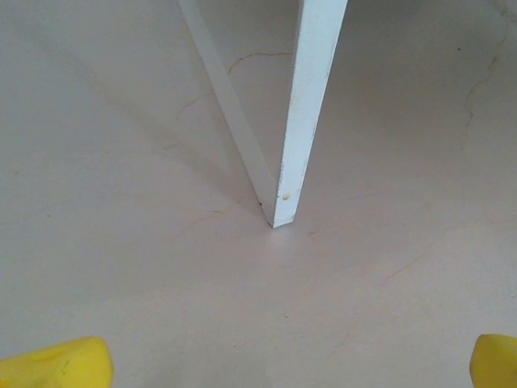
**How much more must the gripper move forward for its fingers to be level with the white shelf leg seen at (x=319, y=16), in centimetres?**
Roughly 2.6 cm.

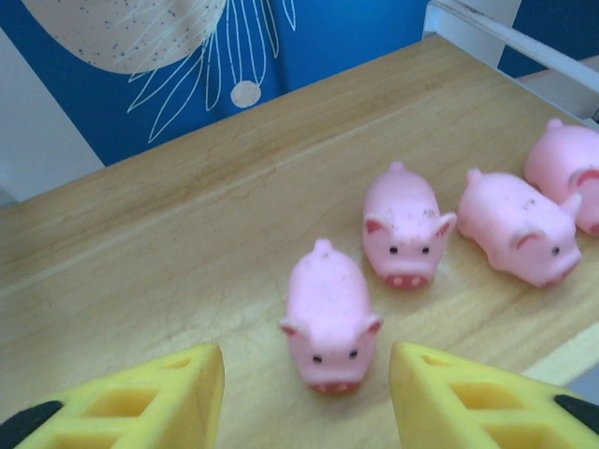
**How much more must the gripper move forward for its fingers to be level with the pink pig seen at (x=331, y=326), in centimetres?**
Roughly 1.9 cm.

